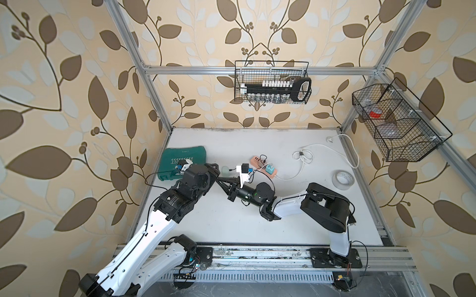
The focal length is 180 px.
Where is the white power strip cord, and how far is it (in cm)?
(303, 156), 103.4 cm
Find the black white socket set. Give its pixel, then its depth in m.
(297, 89), 0.848 m
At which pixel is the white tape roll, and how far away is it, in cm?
(343, 180), 97.4 cm
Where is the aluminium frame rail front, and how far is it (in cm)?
(231, 263), 74.1 cm
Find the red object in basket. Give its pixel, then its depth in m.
(375, 113), 0.813 m
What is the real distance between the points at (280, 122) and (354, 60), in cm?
51.7
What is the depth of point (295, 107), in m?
1.13
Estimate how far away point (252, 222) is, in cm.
84.4
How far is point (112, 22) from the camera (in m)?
0.76
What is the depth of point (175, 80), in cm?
99.9
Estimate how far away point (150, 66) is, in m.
0.94
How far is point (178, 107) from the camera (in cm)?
113.6
